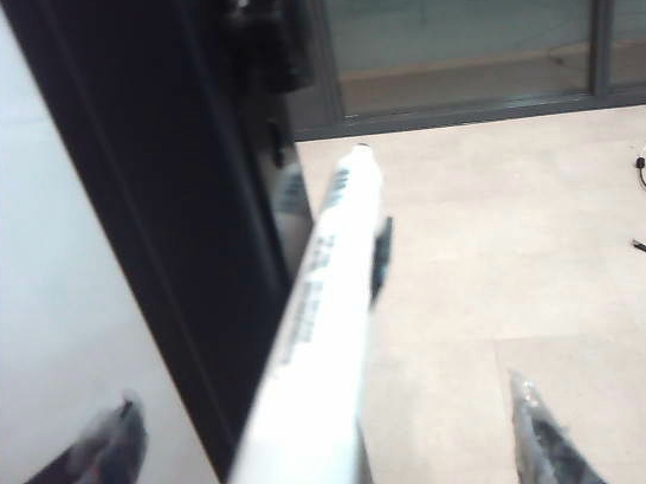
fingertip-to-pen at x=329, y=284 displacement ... right: 1 mm; up: 21 mm; forward: 9 mm
